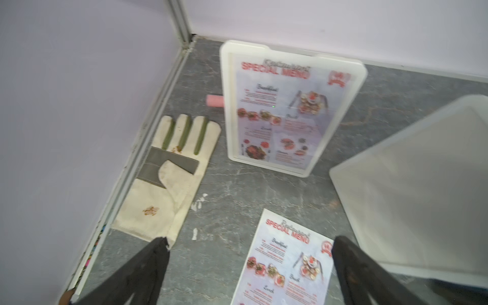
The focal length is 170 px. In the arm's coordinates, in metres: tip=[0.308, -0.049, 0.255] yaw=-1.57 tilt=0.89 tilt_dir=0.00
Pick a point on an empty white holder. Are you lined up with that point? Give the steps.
Empty white holder: pixel (422, 190)
Going straight down, the gripper lands at: (246, 236)
Gap right in the picture ≈ 0.215 m
Gap up in the picture ≈ 0.049 m
Picture right, in the arm's axes = (cos(yaw), sin(yaw)) = (cos(-1.57), sin(-1.57)) = (0.001, -1.000)
Picture up, in the arm's axes = (-sin(yaw), cos(yaw)) = (1.000, 0.001)
Move = gap right · picture right + gap up · picture up = 0.215 · (0.001, -1.000) + 0.049 · (1.000, 0.001) = (0.049, -0.215) m
Target = tip + move = (0.308, -0.049) + (0.049, -0.215) = (0.357, -0.264) m
Distance to move = √(0.049² + (-0.215)²) = 0.221 m
Lined up (within 0.02 m)? 0.221 ≥ 0.02, so no
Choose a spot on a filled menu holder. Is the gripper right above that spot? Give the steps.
Filled menu holder: pixel (287, 105)
Going straight down, the gripper lands at: (246, 236)
Gap right in the picture ≈ 0.059 m
Gap up in the picture ≈ 0.158 m
Picture right, in the arm's axes = (cos(yaw), sin(yaw)) = (cos(-1.57), sin(-1.57)) = (0.001, -1.000)
Picture up, in the arm's axes = (-sin(yaw), cos(yaw)) = (1.000, 0.001)
Move = gap right · picture right + gap up · picture up = 0.059 · (0.001, -1.000) + 0.158 · (1.000, 0.001) = (0.158, -0.059) m
Target = tip + move = (0.308, -0.049) + (0.158, -0.059) = (0.466, -0.108) m
Distance to move = √(0.158² + (-0.059)²) = 0.169 m
Lined up (within 0.02 m)? 0.169 ≥ 0.02, so no
